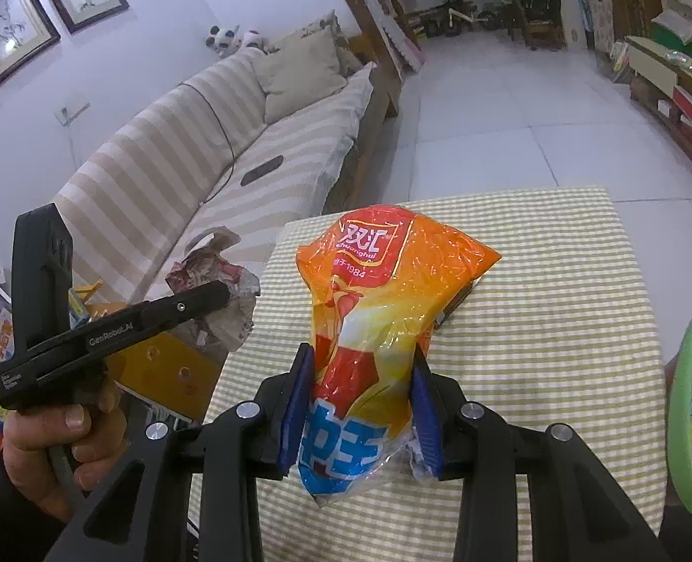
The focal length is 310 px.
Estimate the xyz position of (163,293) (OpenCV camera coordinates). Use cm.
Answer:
(-52.8, 3.8, 77.3)

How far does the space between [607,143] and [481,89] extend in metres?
0.977

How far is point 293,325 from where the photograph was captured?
1.322ft

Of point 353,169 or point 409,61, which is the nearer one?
point 353,169

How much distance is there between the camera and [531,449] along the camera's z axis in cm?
6.1

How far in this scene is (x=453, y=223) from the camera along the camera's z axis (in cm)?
38.9

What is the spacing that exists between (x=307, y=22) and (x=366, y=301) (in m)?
2.042

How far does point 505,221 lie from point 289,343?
321 millimetres

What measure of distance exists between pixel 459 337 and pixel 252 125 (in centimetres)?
144.0

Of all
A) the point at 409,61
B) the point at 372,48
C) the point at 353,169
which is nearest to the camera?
the point at 353,169

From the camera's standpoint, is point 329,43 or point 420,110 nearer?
point 329,43

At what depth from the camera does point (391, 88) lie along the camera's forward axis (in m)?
1.722

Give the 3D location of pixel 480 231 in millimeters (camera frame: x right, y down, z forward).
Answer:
(171, -64, 362)

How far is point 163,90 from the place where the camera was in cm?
116.7

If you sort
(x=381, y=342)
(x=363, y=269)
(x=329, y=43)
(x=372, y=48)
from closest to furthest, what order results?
(x=381, y=342) < (x=363, y=269) < (x=329, y=43) < (x=372, y=48)

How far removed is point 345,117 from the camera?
3.375ft

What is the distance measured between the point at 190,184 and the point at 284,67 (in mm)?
825

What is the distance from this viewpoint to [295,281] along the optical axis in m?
0.456

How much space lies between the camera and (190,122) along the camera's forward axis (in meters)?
1.019

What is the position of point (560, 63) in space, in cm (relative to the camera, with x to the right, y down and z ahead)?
(161.9, -167.1, 145.1)

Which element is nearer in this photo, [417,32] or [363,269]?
[363,269]

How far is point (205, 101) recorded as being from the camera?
1085 mm
